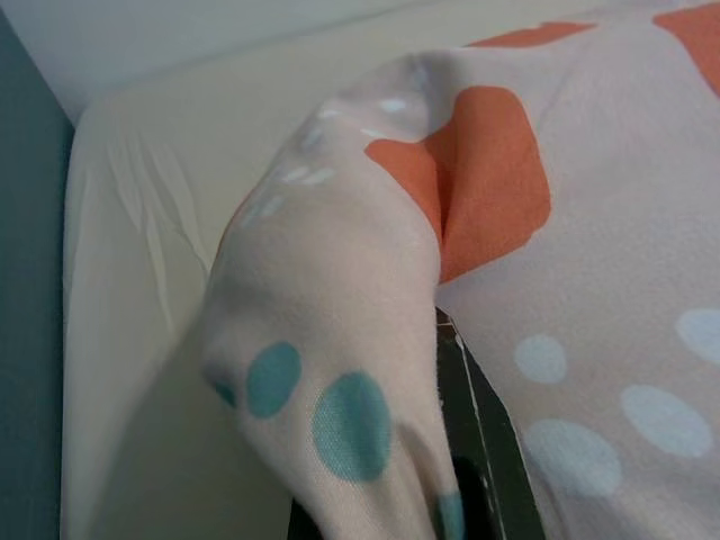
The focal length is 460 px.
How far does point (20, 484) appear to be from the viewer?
0.321 m

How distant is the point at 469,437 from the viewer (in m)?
0.068

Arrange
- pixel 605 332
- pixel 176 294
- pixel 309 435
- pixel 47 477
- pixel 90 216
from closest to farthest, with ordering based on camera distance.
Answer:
pixel 309 435
pixel 605 332
pixel 47 477
pixel 176 294
pixel 90 216

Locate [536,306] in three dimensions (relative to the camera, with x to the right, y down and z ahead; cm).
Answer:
(3.5, 0.8, 9.7)

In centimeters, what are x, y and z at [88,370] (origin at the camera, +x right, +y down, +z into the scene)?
(-23.7, 8.5, 38.9)

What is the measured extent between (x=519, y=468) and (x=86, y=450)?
37.9cm

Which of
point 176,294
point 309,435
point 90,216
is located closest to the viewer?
point 309,435

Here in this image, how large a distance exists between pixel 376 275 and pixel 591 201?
0.206ft

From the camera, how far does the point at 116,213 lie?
20.72 inches

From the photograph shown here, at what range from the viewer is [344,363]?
0.065 m

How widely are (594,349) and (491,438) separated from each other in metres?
0.033

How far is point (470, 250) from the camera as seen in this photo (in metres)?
0.103

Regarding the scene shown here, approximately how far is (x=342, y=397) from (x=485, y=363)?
4.0cm

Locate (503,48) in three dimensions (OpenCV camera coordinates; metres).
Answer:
(0.038, -0.062, 0.130)

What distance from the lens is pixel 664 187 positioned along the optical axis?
10.9 centimetres

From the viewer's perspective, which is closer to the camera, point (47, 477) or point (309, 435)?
point (309, 435)

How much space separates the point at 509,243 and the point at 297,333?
0.056m

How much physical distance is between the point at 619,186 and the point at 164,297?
16.36 inches

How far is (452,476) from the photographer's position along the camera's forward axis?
2.49 inches

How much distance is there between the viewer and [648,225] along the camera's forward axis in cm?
10.4

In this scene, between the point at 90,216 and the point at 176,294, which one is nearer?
the point at 176,294

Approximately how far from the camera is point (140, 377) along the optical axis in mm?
384

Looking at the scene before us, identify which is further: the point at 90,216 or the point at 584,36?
the point at 90,216
